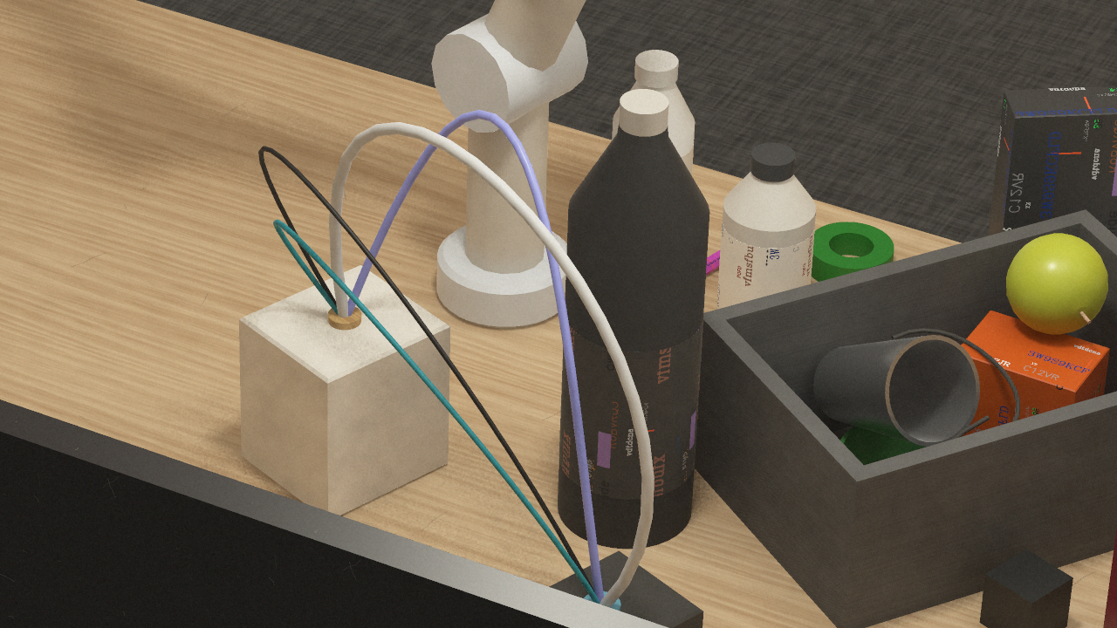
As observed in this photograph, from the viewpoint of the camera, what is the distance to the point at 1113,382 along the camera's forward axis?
106.73 inches

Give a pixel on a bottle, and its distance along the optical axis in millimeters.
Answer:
[650, 320], 2485 millimeters

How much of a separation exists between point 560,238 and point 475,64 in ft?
0.619

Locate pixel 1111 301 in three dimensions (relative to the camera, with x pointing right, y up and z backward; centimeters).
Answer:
(37.1, 0.8, -268.9)

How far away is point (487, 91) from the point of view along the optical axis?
268.4 centimetres

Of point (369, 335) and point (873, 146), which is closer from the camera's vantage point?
point (369, 335)

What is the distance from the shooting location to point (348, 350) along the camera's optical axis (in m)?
2.562

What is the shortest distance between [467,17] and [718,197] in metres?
1.645

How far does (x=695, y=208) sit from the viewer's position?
2.471 metres

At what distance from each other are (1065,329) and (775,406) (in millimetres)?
227

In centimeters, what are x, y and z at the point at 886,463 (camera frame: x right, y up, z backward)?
(20.2, -9.2, -246.8)

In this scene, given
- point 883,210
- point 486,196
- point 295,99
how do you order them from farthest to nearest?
point 883,210
point 295,99
point 486,196

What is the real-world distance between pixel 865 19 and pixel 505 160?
6.214 ft

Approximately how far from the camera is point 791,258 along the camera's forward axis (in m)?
2.741

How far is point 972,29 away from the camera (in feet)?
14.953

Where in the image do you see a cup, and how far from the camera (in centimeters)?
[901,388], 264.1 centimeters

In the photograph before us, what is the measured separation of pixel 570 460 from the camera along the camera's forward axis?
2571 mm

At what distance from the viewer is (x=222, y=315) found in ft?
9.158

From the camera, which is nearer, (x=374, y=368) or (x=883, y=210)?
(x=374, y=368)
